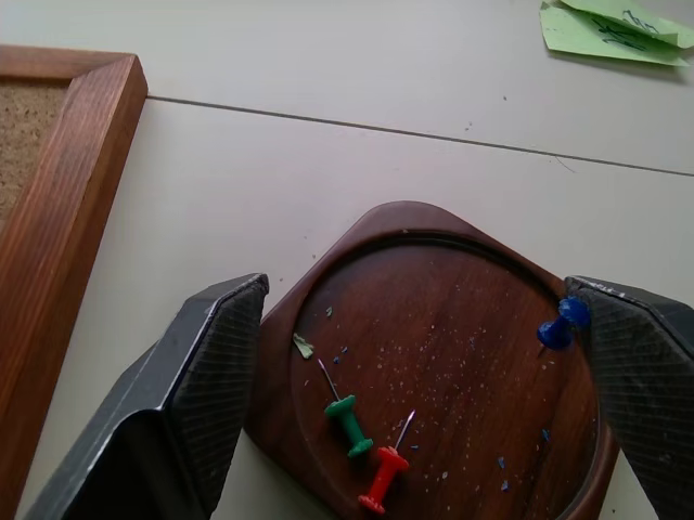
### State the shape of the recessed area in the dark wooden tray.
Round

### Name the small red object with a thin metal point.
A pushpin

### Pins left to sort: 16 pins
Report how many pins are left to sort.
16 pins

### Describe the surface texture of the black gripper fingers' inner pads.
The inner pads are covered in fine parallel ridges.

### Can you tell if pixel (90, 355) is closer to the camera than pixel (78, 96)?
yep

